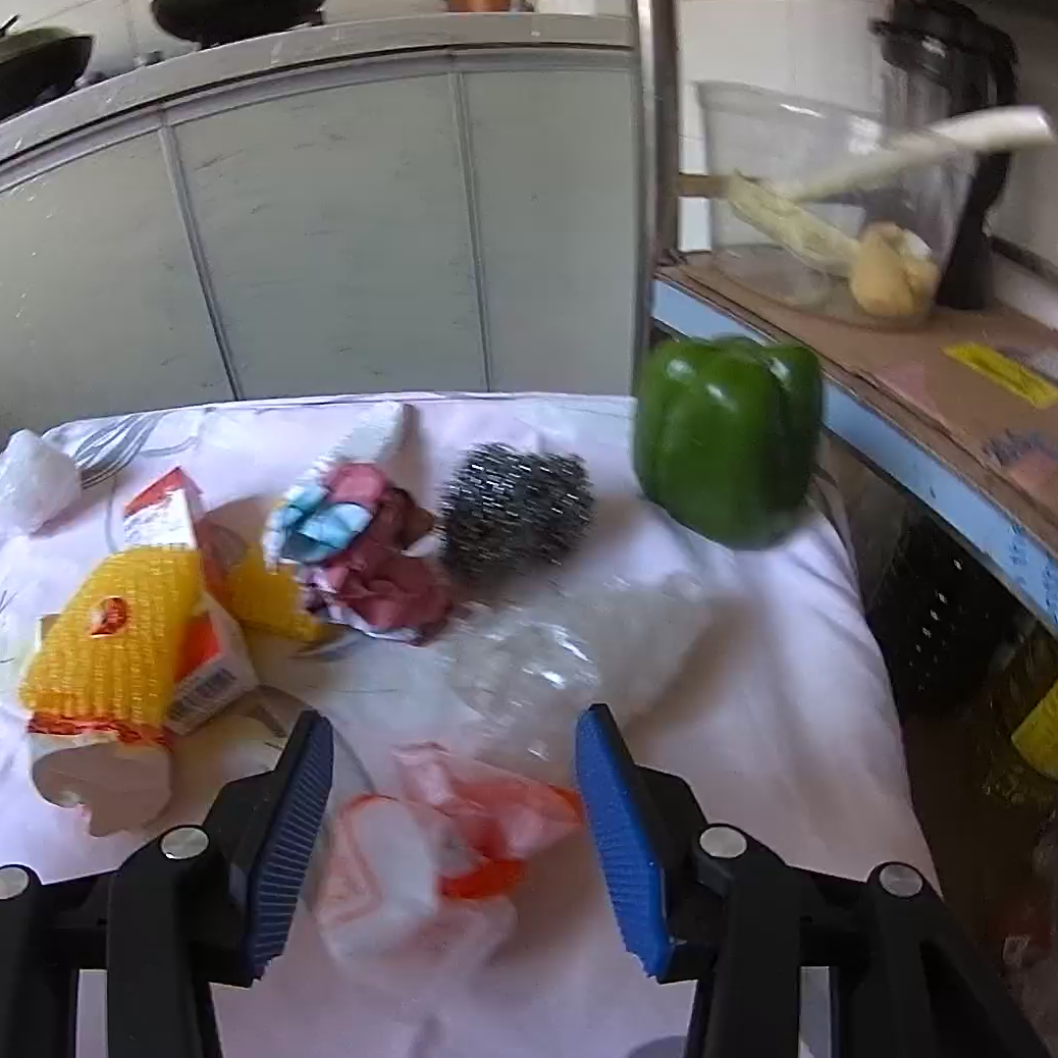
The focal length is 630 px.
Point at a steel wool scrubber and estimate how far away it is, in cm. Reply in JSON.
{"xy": [513, 508], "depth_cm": 23.9}
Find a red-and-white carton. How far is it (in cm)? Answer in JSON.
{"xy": [215, 677], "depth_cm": 20.7}
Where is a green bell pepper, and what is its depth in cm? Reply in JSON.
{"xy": [727, 436], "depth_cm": 22.0}
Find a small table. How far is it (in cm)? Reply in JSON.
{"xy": [778, 727], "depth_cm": 19.0}
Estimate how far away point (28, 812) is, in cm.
19.0
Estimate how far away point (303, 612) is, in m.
0.242
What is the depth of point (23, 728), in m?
0.221
